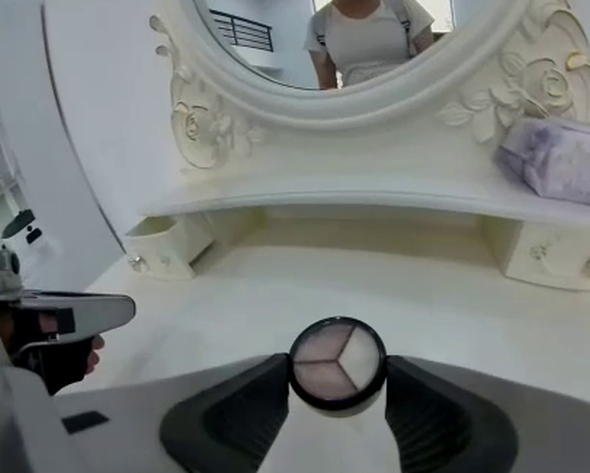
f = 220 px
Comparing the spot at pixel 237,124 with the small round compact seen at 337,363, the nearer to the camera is the small round compact seen at 337,363.
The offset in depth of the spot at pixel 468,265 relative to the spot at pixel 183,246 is -12 centimeters.
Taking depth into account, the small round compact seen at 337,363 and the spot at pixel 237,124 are 36 centimeters apart.
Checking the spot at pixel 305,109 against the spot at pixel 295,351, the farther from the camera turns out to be the spot at pixel 305,109.
